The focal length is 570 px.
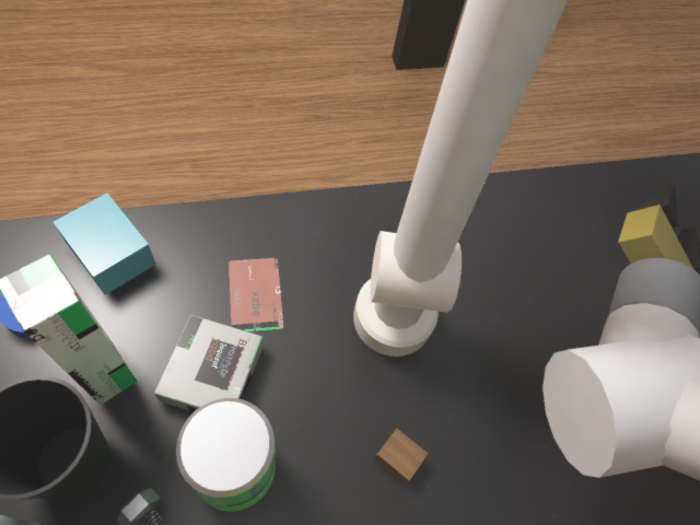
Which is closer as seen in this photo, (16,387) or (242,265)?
(16,387)

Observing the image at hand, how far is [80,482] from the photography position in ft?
1.497

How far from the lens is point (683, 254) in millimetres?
507

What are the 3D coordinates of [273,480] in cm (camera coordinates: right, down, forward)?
(-7.0, 20.2, 52.5)

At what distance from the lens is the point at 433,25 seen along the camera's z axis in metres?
1.592

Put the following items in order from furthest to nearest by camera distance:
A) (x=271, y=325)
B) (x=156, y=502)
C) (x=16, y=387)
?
(x=271, y=325), (x=156, y=502), (x=16, y=387)

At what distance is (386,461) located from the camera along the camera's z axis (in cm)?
52.5

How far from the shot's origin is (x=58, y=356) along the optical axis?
1.404ft

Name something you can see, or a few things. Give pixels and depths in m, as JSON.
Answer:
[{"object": "can", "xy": [228, 453], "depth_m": 0.428}, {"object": "box", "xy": [209, 364], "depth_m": 0.543}, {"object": "card", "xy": [255, 294], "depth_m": 0.614}, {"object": "cup", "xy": [34, 442], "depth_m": 0.497}]

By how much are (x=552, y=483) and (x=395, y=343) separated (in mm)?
204

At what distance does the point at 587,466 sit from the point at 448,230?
19.6 cm

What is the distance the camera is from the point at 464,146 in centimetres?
36.2

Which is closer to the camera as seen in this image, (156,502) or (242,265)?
(156,502)

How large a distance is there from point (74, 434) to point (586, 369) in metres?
0.445

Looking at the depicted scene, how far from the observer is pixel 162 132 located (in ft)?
4.928

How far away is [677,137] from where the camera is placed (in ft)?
5.614

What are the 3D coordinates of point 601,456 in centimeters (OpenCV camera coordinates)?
(17.1, 13.2, 38.4)

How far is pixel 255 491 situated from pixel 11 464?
20.3 cm
